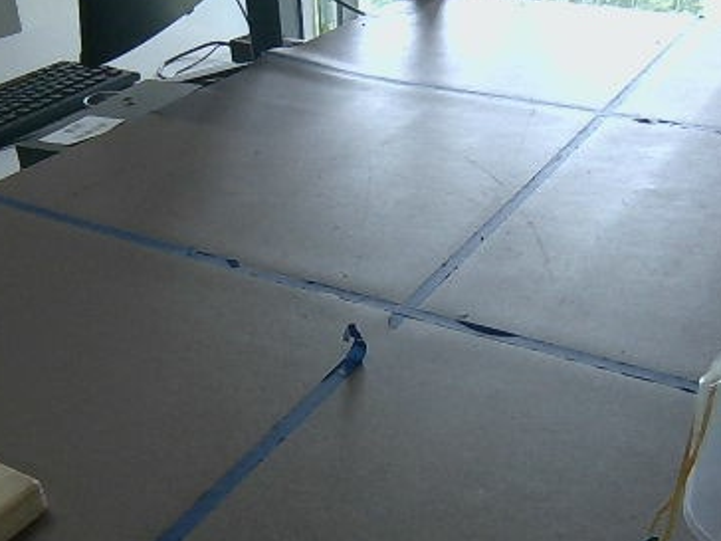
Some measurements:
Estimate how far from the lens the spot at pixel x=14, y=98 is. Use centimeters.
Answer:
123.6 centimeters
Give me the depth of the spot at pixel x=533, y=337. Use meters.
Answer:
0.545 meters
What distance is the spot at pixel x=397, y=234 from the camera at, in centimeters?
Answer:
67.3 centimeters
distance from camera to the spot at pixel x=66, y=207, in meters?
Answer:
0.740 meters
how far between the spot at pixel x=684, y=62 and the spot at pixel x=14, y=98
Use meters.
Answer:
0.834 meters
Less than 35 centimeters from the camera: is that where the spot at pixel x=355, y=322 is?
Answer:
no
